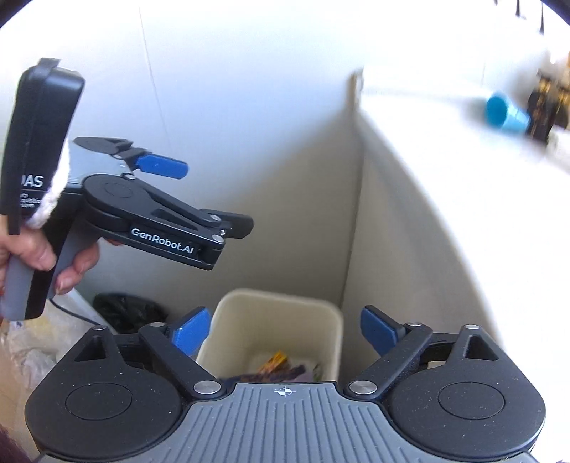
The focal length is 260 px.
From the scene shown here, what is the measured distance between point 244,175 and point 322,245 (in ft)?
0.699

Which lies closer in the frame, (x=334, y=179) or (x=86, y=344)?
(x=86, y=344)

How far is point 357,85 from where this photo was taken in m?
0.325

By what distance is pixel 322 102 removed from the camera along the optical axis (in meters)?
0.349

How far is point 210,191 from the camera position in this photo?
17.85 inches

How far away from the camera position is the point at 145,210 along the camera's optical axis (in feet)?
0.403

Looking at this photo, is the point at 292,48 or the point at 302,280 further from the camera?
the point at 302,280

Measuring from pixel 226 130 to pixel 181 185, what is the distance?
13.6cm

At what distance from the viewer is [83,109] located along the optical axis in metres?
0.311

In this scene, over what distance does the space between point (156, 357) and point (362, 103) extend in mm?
386

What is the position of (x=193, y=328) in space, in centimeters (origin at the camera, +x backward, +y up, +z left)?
(-10.4, -3.5, 4.0)

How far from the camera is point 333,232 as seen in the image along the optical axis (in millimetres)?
516

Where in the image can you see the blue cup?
[506, 112]

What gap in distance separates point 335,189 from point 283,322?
0.250 metres

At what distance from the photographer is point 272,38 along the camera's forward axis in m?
0.279

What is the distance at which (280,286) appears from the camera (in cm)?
62.5

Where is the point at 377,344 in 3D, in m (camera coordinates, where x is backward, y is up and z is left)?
(-0.104, -0.042, -0.038)

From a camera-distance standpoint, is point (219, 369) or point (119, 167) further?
point (219, 369)
